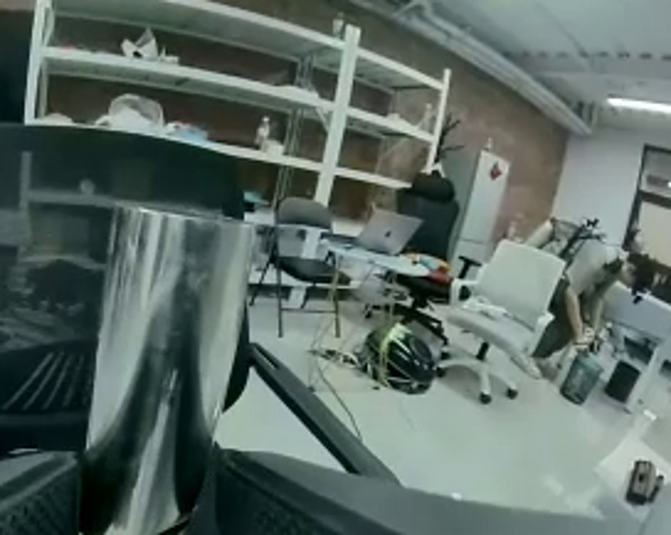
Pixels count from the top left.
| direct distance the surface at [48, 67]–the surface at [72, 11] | 1.6 ft |
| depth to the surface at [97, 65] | 6.1 ft |
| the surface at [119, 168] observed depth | 1.7 ft |
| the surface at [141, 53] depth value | 6.7 ft |
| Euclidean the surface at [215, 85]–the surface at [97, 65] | 2.6 ft |
